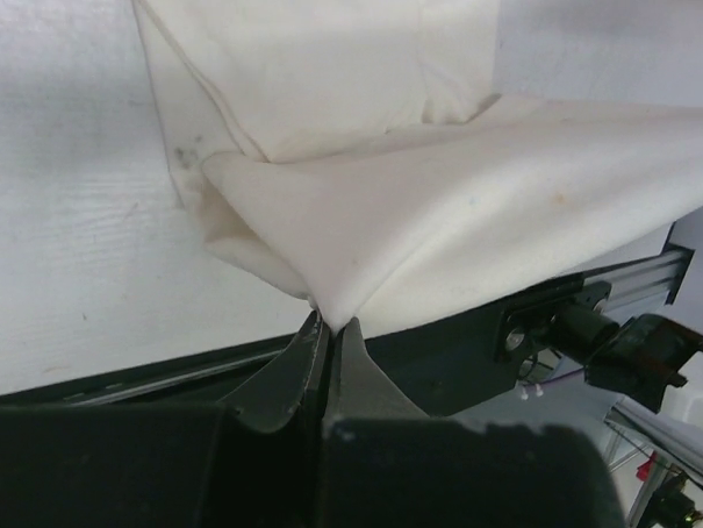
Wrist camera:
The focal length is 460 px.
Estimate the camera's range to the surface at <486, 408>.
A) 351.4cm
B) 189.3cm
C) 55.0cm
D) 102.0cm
C) 55.0cm
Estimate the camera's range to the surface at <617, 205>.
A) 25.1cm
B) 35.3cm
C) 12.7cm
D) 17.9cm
D) 17.9cm
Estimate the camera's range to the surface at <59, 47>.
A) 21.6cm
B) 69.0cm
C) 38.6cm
A) 21.6cm
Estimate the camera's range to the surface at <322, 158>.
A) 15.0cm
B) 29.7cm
B) 29.7cm
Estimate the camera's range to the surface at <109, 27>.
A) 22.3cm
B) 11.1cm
A) 22.3cm
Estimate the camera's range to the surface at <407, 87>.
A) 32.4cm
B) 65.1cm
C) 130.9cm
A) 32.4cm
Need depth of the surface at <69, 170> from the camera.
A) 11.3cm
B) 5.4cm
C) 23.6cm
C) 23.6cm
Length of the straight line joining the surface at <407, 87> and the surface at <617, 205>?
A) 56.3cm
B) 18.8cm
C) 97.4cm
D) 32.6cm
B) 18.8cm
